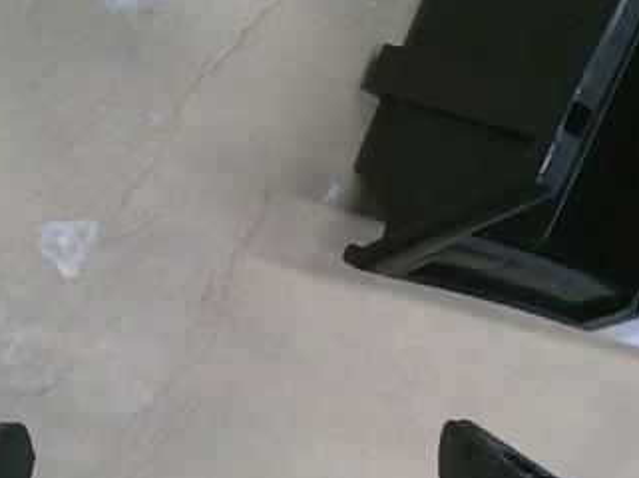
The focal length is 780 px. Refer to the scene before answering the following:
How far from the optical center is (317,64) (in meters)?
0.233

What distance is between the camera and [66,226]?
20.7 centimetres

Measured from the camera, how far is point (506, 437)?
343mm

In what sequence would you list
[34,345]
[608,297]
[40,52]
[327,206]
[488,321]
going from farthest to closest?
[488,321]
[608,297]
[327,206]
[34,345]
[40,52]

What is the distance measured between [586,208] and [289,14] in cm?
14.8

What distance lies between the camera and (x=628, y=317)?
0.281m

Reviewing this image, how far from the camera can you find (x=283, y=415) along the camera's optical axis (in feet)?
0.883

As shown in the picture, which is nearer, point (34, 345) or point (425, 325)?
point (34, 345)

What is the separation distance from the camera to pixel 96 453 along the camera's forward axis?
234 mm

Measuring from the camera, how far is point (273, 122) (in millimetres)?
231

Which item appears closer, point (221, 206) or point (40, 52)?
point (40, 52)

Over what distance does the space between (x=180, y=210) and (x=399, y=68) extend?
74mm

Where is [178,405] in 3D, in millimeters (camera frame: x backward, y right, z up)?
(-244, -46, -54)

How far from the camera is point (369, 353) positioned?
28.2 cm

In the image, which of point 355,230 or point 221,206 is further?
point 355,230

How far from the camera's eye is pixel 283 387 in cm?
26.5

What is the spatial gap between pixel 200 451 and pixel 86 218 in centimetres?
9.3

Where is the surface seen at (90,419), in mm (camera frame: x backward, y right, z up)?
(-229, -70, -55)

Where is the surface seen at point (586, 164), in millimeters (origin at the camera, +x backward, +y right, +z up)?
(-308, 102, 28)

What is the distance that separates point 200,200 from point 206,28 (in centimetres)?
4.7

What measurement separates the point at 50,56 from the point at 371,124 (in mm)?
100

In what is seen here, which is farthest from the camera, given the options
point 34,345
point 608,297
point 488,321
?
point 488,321

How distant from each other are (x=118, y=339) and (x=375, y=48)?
117 millimetres
